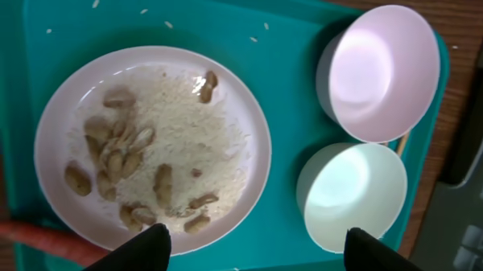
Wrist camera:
Prompt: If a crop mistakenly cut the carrot out of the photo, which half was kept, right or left? Answer in JSON.
Response: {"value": "right"}

Prompt: Which of the image's two halves, left or right, should you print if you want the white bowl located at (x=352, y=179) in the print? Answer in JSON.
Response: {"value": "right"}

Prompt: If you covered the half of the photo that doesn't show the carrot, which half would stay visible, left or right? Answer in JSON.
Response: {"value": "left"}

